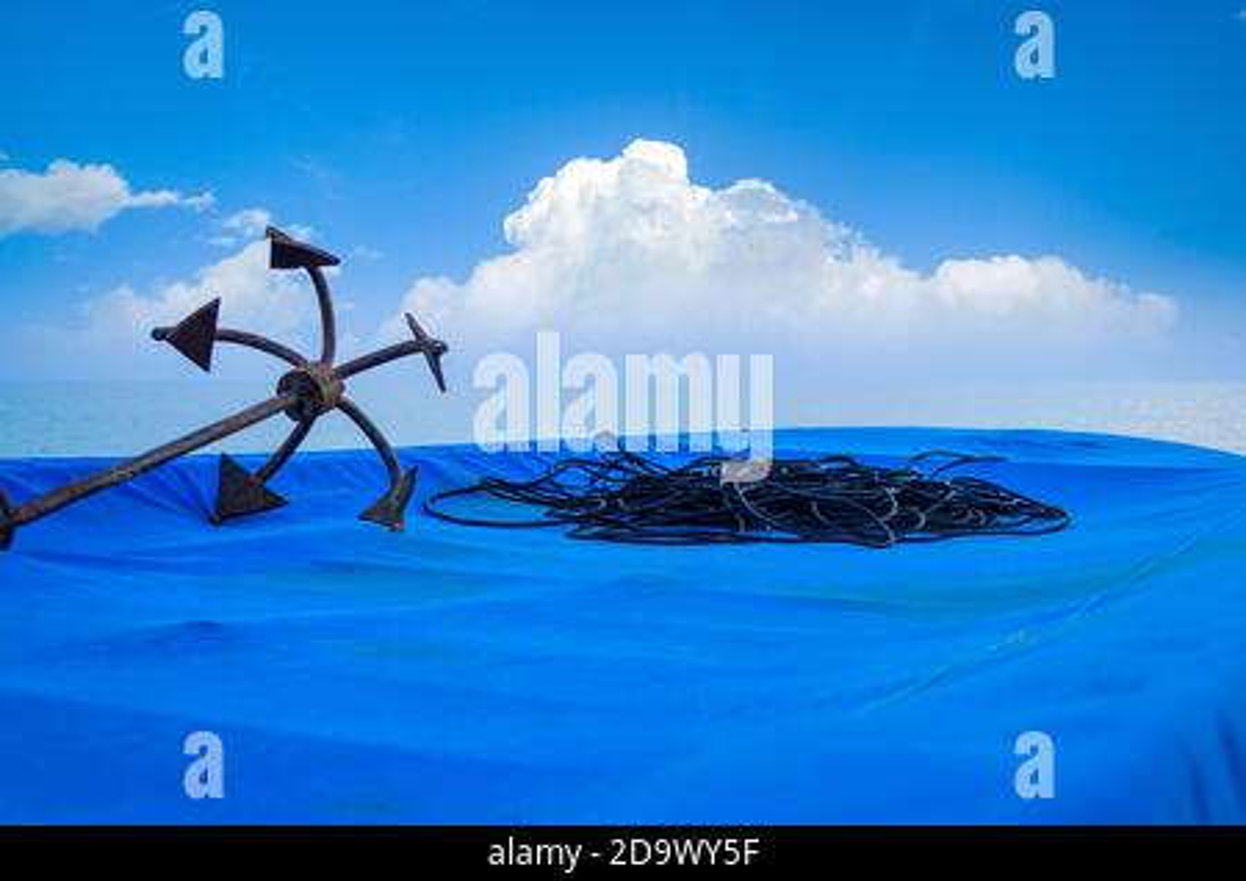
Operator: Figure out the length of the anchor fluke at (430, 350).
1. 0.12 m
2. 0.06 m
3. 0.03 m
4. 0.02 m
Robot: 1
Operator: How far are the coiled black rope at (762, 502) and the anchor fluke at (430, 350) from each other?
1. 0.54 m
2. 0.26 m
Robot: 1
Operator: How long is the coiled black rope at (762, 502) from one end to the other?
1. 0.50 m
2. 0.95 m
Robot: 2
